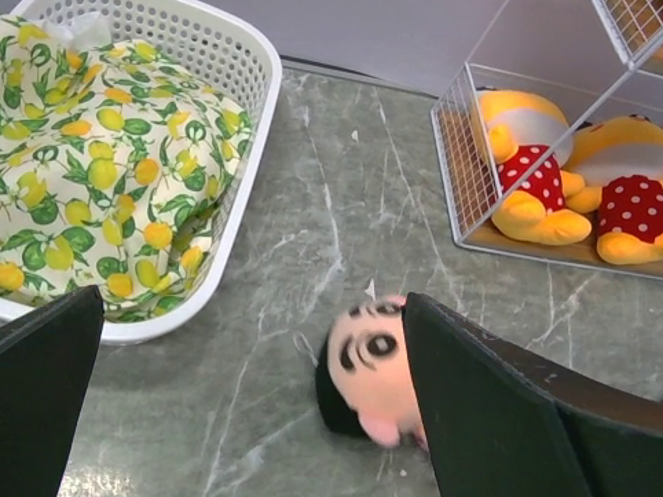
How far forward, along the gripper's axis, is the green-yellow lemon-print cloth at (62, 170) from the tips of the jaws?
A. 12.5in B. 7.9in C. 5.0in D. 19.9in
B. 7.9in
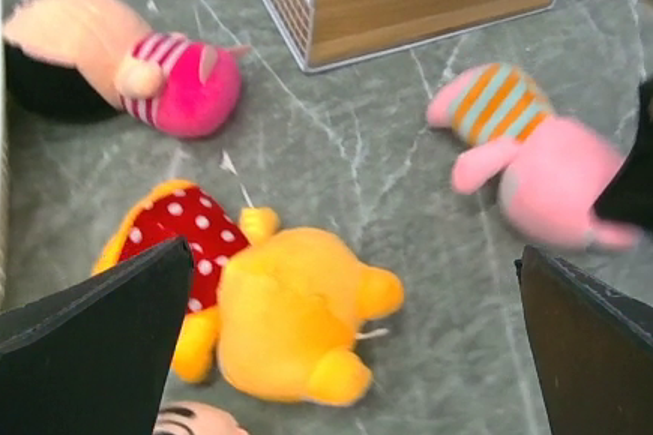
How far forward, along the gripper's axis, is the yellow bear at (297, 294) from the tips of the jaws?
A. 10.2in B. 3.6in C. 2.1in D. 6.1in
B. 3.6in
